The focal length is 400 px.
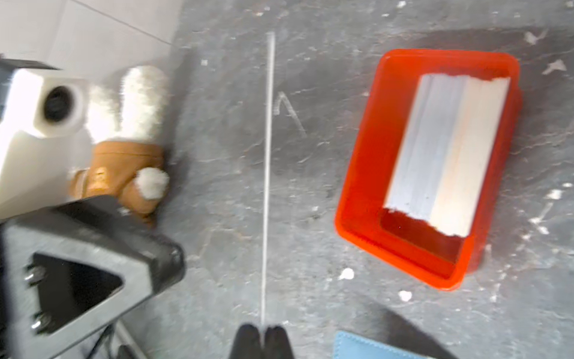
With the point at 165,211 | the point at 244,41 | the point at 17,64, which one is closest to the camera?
the point at 17,64

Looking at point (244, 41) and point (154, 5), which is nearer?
point (244, 41)

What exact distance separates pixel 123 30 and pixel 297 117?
48.9 centimetres

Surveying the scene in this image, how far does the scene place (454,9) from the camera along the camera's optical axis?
0.303 m

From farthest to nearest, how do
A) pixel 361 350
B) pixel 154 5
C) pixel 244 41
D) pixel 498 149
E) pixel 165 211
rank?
1. pixel 154 5
2. pixel 165 211
3. pixel 244 41
4. pixel 361 350
5. pixel 498 149

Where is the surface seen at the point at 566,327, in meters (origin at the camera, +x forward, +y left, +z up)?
(0.235, -0.146, -0.070)

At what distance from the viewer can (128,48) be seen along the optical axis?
73.0 cm

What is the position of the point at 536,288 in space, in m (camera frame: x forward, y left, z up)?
(0.247, -0.139, -0.054)

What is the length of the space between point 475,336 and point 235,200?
10.79 inches

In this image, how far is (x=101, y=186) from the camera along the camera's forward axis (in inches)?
22.10

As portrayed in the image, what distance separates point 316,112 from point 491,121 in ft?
0.623

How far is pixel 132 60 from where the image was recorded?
73.9cm

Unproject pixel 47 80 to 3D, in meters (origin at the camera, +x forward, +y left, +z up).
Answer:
(0.194, 0.124, 0.048)

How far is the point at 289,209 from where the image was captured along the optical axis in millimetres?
400

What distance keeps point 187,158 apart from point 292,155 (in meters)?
0.218

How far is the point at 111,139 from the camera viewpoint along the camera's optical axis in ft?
1.926

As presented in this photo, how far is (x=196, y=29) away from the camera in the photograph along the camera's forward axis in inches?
24.93

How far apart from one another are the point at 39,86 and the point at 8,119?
2.5 centimetres

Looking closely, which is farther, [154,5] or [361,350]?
[154,5]

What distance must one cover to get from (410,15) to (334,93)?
0.094 m

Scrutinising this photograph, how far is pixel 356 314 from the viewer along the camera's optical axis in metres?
0.331

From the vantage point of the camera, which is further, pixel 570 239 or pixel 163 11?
pixel 163 11

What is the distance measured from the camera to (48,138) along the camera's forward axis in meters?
0.208
